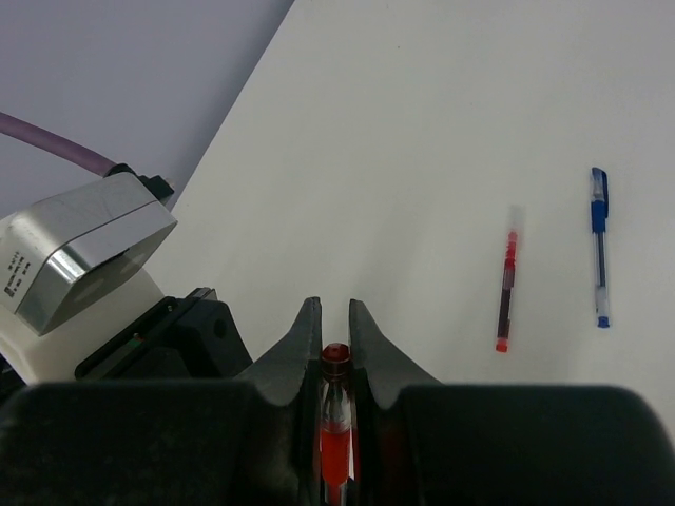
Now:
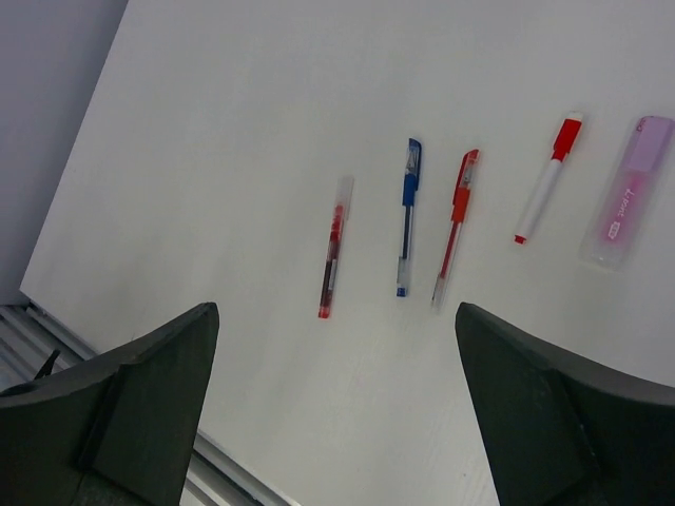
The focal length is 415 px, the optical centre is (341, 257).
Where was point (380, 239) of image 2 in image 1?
[565, 267]
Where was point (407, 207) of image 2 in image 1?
[599, 234]
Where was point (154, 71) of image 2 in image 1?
[284, 117]
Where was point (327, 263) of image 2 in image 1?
[503, 290]
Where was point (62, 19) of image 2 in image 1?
[201, 73]
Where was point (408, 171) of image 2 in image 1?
[595, 198]
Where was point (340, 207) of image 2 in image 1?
[513, 233]
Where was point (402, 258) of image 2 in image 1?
[599, 286]
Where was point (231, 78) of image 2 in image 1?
[372, 121]
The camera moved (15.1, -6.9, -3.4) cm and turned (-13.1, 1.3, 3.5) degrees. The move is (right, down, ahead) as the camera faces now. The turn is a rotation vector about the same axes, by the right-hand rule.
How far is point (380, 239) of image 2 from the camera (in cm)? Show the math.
In image 1: (565, 267)
Lens distortion: small
Without the rotation = (565, 267) rotated by (13.1, -1.3, -3.5) degrees = (556, 158)
Parallax in x = 556 − 380 = 176 px
Pixels from centre = 556 − 341 = 215 px
Depth = (focal length × move right − pixels from centre × move ahead) / parallax = (415 × 15.1 − 215 × (-3.4)) / 176 = (6266.5 − (-731)) / 176 = 6997.5 / 176 = 39.8 cm
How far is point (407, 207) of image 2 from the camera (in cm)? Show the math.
In image 1: (599, 234)
Lens distortion: small
Without the rotation = (599, 234) rotated by (13.1, -1.3, -3.5) degrees = (592, 121)
Parallax in x = 592 − 407 = 185 px
Pixels from centre = 592 − 341 = 251 px
Depth = (focal length × move right − pixels from centre × move ahead) / parallax = (415 × 15.1 − 251 × (-3.4)) / 185 = (6266.5 − (-853.4)) / 185 = 7119.9 / 185 = 38.5 cm
